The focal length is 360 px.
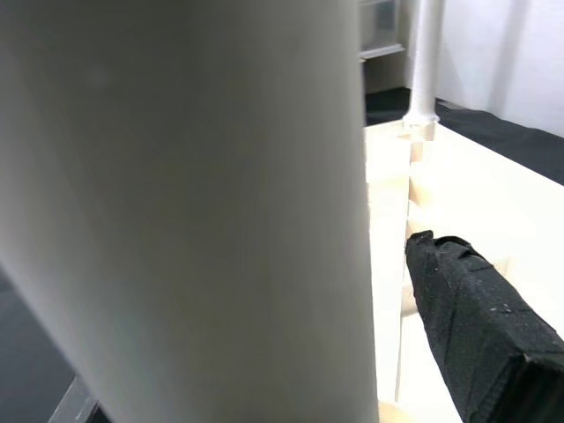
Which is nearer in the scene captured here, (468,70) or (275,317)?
(275,317)

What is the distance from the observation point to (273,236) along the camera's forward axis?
0.06 metres

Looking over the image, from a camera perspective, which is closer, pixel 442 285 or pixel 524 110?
pixel 442 285

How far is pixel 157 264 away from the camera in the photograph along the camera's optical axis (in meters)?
0.05

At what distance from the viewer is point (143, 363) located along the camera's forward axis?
61 millimetres

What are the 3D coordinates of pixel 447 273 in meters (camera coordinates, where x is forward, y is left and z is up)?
(0.077, -0.036, -0.014)

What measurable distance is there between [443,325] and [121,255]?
6.7 cm

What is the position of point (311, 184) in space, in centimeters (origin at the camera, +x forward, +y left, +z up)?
(5.5, -0.4, 0.4)

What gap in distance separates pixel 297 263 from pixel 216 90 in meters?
0.03

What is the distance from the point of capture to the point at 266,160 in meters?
0.05

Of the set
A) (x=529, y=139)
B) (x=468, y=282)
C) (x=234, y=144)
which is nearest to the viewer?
(x=234, y=144)

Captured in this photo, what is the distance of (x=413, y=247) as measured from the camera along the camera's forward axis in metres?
0.10

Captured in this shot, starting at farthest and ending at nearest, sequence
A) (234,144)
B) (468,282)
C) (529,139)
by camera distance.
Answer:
(529,139), (468,282), (234,144)

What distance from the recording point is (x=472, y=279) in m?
0.07

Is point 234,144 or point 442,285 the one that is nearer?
point 234,144

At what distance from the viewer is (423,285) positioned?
89 mm

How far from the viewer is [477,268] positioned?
2.93 inches

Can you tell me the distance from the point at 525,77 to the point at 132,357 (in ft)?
2.34

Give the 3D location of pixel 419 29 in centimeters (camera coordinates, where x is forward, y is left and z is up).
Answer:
(45.1, -17.4, 22.6)

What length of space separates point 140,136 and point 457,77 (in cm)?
79.9

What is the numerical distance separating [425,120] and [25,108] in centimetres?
53.7

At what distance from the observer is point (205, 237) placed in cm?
5.0

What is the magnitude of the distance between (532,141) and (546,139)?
2.1cm
